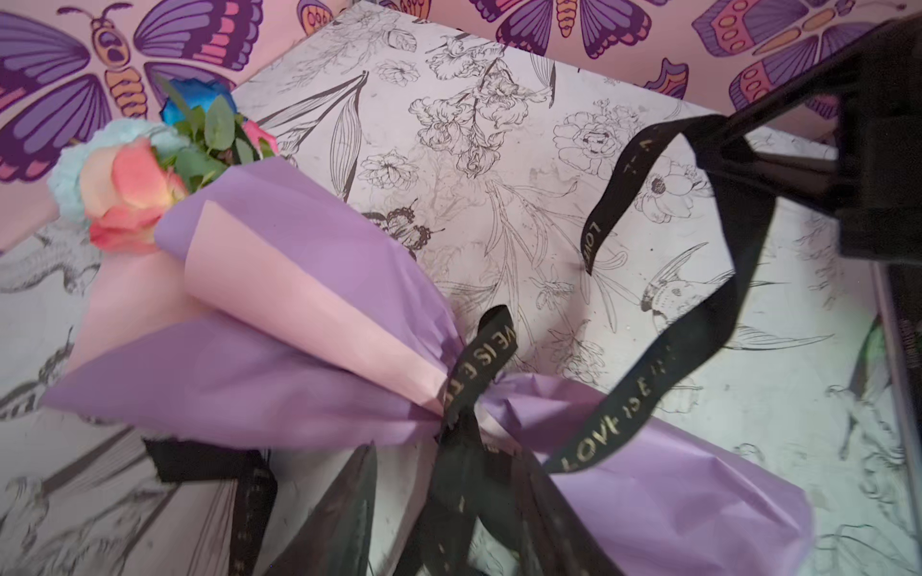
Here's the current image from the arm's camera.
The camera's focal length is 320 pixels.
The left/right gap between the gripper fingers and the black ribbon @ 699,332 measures 14.4 centimetres right.
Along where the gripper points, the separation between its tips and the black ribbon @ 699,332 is 8.5 centimetres.
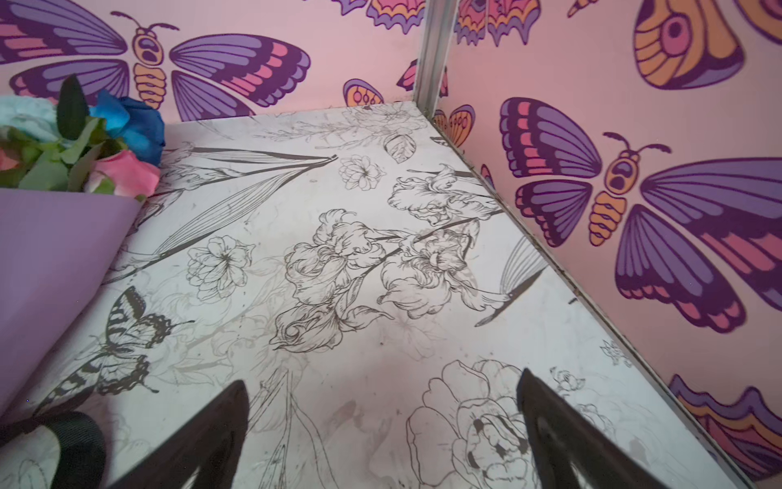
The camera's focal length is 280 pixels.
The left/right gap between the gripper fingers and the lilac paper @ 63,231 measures 22.4 centimetres left.
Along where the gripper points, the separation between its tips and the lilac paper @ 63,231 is 11.6 centimetres.
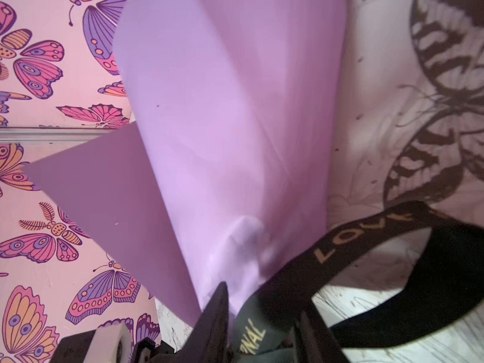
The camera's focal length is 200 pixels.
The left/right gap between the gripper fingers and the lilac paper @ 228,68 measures 1.1 centimetres left.
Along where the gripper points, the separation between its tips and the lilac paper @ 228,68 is 3.5 centimetres.
